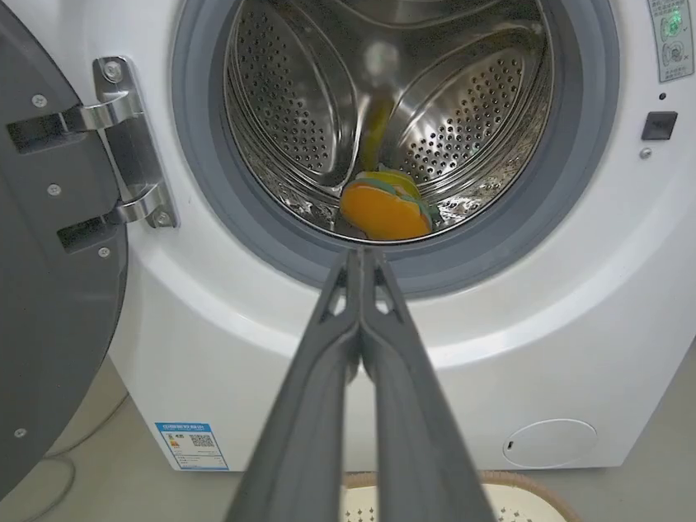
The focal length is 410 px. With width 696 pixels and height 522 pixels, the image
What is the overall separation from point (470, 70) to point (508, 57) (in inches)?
2.46

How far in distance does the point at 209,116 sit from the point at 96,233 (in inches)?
4.83

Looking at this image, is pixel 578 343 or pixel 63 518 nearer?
pixel 578 343

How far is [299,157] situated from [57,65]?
0.472 meters

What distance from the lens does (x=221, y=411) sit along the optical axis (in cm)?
49.1

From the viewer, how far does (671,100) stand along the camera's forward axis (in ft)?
0.914

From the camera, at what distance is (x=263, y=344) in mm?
426

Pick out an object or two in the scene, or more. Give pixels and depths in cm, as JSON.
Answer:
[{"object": "plush toy", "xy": [384, 209], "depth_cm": 59.3}, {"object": "grey gasket", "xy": [423, 272], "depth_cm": 39.4}]

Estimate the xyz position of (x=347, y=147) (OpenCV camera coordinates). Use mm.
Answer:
(-2, -208, 727)

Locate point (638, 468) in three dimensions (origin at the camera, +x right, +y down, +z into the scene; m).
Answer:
(0.409, 0.295, 0.547)

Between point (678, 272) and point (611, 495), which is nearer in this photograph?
point (678, 272)

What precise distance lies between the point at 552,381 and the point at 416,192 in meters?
0.348

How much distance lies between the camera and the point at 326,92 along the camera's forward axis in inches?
26.64

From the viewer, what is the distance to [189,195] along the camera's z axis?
35.6 centimetres

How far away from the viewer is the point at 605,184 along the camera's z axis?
1.055 feet

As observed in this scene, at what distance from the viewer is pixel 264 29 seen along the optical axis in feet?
2.044

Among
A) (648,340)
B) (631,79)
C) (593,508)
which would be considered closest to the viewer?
(631,79)

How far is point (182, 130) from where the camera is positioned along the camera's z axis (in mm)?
321
